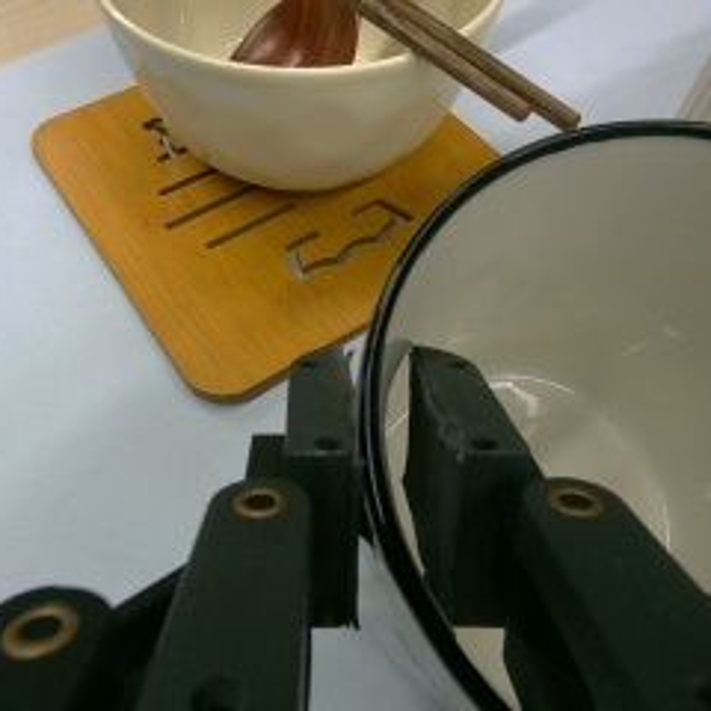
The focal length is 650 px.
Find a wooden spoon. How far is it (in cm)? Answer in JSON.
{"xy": [306, 34], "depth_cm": 21.0}
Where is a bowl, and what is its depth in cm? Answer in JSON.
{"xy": [300, 128], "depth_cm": 17.0}
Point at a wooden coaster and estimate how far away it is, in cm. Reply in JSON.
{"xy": [250, 265], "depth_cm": 20.5}
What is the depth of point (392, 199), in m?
0.222
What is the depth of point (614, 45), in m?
0.278
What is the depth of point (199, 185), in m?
0.223
